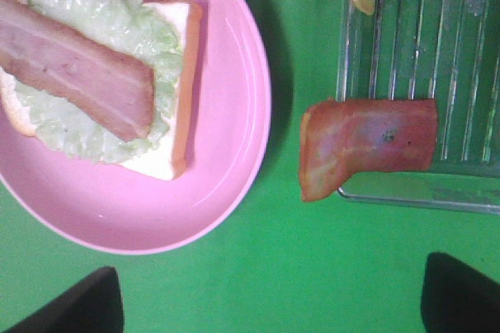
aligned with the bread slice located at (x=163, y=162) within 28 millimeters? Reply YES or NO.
NO
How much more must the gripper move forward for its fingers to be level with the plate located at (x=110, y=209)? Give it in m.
about 0.175 meters
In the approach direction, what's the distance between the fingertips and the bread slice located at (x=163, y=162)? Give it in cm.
about 14.8 centimeters
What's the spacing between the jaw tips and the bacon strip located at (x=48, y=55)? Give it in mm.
about 219 millimeters
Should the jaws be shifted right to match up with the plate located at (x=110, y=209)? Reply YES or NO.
NO
